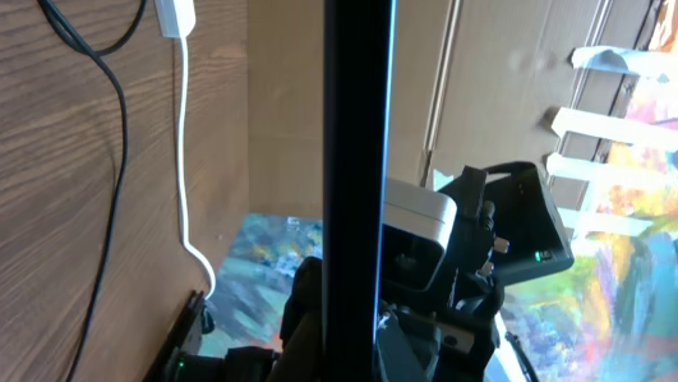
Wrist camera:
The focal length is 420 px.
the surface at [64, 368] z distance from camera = 14 in
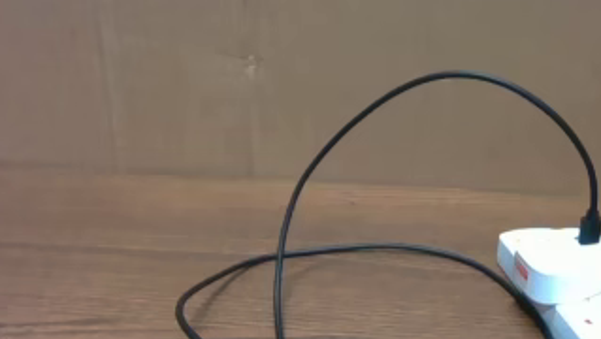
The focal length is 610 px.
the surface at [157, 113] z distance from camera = 26 in
